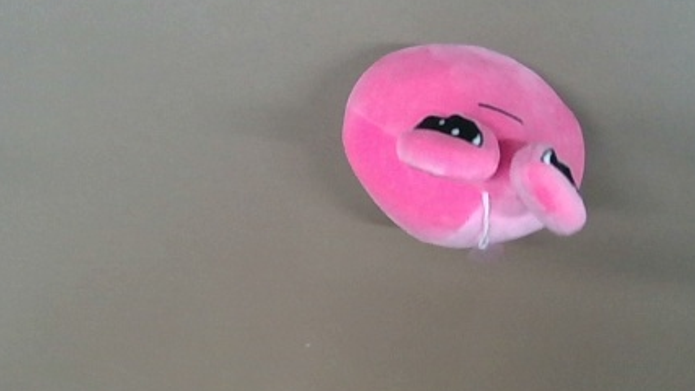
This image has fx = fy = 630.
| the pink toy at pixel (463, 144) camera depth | 372 millimetres |
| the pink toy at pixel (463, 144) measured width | 180 millimetres |
